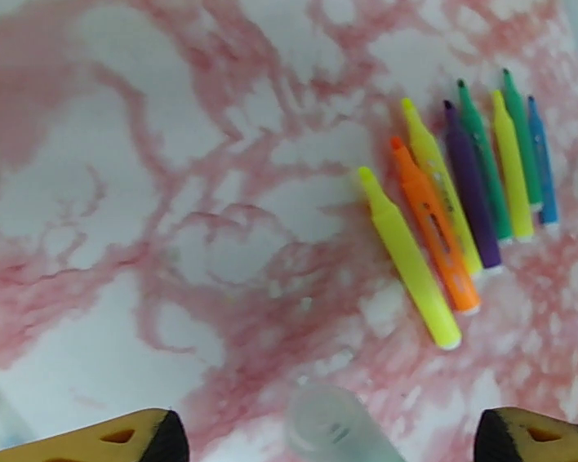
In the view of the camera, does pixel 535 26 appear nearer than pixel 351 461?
No

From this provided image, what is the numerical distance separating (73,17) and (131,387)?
0.468 ft

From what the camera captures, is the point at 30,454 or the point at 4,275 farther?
the point at 4,275

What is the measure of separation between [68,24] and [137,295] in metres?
0.11

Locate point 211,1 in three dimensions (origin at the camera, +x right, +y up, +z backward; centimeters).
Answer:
(-3.7, 10.5, -23.9)

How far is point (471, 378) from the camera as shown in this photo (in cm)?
34.5

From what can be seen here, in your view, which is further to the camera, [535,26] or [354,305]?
[535,26]

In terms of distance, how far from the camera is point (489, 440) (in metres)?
0.09

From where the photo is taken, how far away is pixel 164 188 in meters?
0.21

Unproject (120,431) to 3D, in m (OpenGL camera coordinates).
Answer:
(-0.028, -0.033, -0.083)

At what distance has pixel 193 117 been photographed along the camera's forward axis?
0.23 meters

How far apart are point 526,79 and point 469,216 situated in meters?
0.20

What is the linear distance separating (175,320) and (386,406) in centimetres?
13.6

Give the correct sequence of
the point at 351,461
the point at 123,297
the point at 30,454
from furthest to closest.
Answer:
the point at 123,297
the point at 351,461
the point at 30,454

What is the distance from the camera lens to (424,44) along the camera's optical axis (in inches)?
13.97

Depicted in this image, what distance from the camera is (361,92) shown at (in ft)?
0.99

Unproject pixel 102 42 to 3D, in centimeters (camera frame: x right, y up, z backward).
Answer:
(-7.5, 7.3, -20.1)

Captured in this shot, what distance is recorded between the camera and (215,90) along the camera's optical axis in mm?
237

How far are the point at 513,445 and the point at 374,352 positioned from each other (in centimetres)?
21.0

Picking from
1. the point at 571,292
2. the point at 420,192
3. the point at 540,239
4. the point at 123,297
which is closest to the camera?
the point at 123,297

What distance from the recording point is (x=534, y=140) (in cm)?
43.6

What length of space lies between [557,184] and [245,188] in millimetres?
372

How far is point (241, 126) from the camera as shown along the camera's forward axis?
244 millimetres
